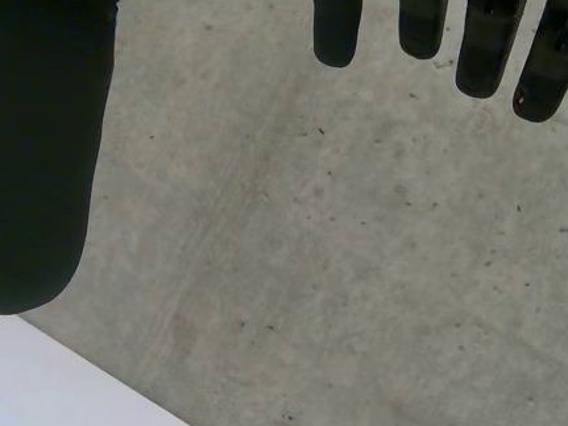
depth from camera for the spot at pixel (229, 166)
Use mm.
708 mm
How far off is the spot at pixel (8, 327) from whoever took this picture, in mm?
729 mm
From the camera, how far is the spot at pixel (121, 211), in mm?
741 mm
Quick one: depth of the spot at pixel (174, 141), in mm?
731 mm
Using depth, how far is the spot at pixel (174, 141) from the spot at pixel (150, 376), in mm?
322 mm
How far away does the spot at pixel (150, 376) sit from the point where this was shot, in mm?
709 mm
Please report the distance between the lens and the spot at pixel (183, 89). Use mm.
734 mm
